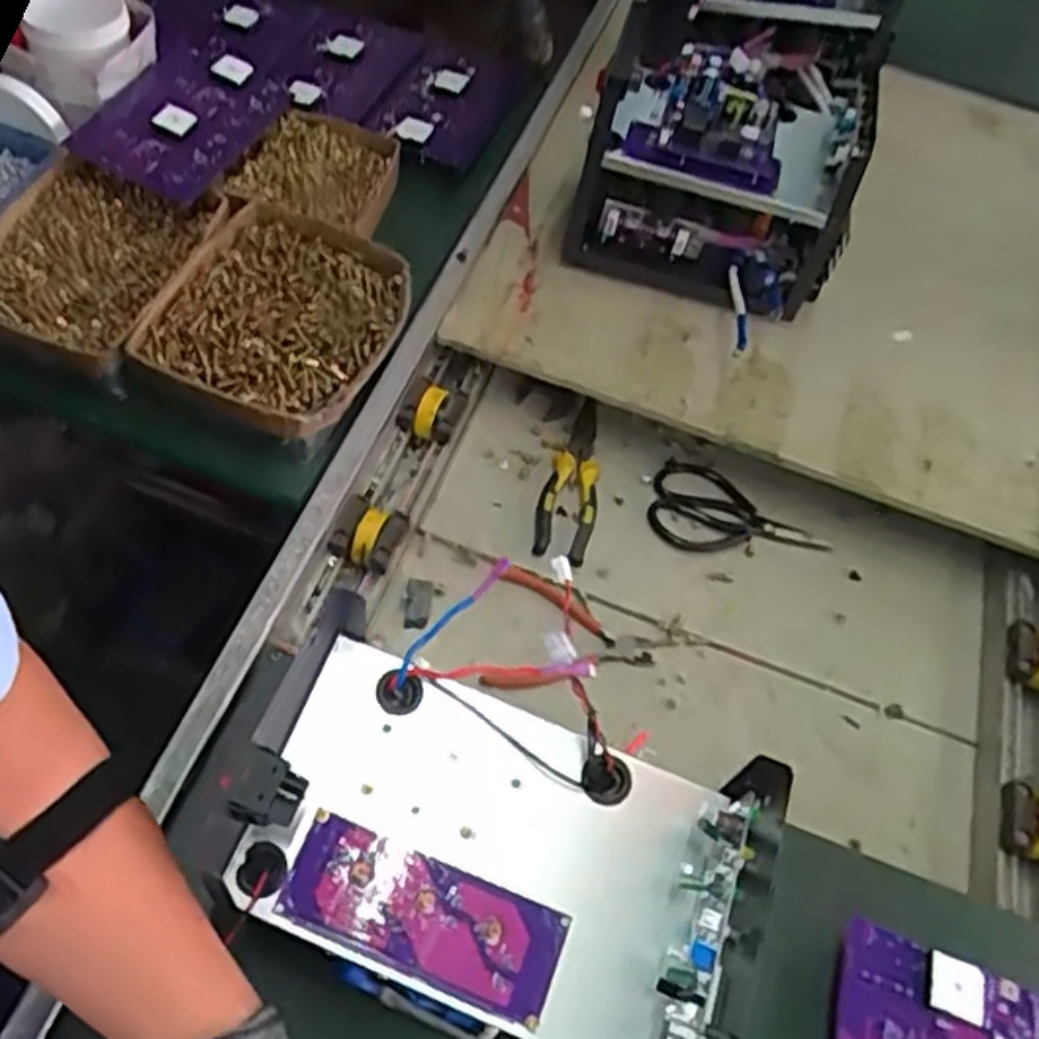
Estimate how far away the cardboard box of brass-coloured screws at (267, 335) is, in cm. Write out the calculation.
Opposite edges: (333, 227), (212, 409)
Actual size: about 17.9 cm
Size in pixels = sqrt((333 - 212)^2 + (409 - 227)^2) = 219 px
Focal length: about 940 px
Distance from the camera = focal length * actual size / size in pixels = 940 * 17.9 / 219 = 76.8 cm
